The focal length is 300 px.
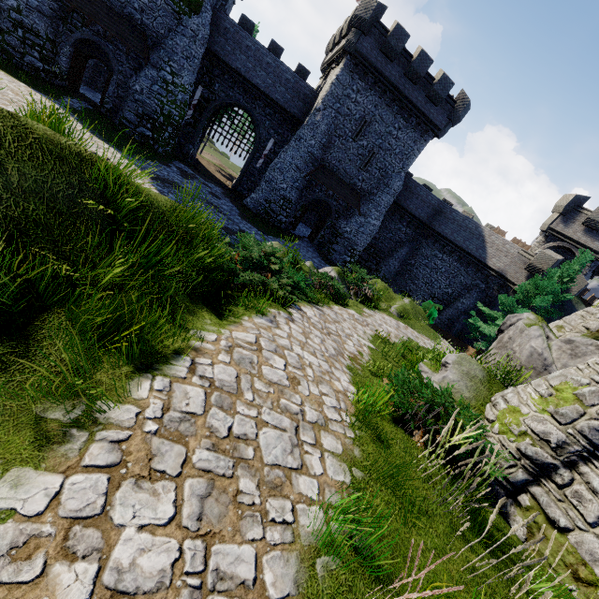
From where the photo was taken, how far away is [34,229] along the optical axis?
9.80 feet

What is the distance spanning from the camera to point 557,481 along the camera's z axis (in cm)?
484

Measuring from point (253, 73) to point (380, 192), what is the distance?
48.2 ft

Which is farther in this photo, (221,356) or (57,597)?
(221,356)

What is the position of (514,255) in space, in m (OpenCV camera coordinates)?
(18.48, -3.82, 25.77)

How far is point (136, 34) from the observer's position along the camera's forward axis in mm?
20438

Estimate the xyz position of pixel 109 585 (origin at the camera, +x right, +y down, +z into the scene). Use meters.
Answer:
(-1.11, 1.68, 1.76)

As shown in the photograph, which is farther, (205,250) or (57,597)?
(205,250)

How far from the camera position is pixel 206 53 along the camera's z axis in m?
23.9

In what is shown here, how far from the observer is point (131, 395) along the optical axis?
2.70 meters

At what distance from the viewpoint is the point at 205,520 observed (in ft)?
7.43

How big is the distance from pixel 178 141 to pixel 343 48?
15.6 metres

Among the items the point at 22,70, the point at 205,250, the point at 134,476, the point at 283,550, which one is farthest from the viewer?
the point at 22,70

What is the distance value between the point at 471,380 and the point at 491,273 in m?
24.7

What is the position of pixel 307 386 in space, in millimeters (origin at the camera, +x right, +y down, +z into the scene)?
(116, 1267, 4383)

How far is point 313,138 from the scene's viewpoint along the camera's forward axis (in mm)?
24734

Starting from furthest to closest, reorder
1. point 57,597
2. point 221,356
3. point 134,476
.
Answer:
point 221,356, point 134,476, point 57,597

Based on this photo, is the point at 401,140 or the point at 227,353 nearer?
the point at 227,353

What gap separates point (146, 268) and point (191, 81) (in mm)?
25415

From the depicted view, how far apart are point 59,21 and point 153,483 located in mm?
30565

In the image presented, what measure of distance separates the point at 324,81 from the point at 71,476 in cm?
3158

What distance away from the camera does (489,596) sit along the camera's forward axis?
3211 mm

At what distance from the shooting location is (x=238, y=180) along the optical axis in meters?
29.0
